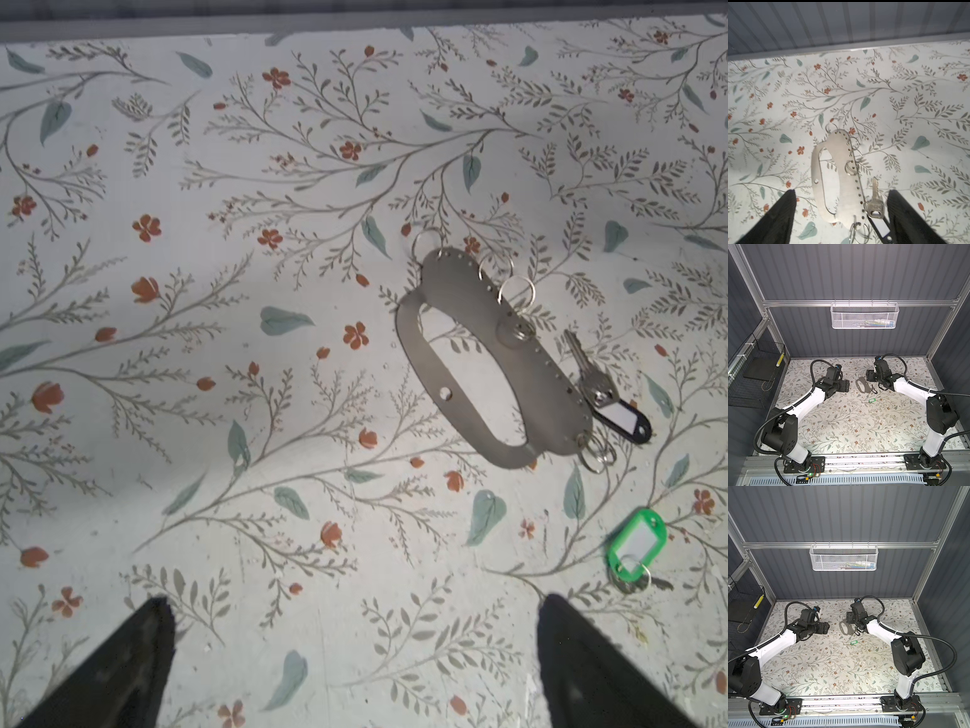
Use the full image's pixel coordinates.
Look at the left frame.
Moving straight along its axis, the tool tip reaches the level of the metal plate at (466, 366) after 7.2 inches.
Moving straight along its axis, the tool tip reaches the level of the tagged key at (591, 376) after 7.4 inches.
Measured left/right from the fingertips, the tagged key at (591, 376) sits 6.3 inches to the right.
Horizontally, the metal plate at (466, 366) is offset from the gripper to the right.
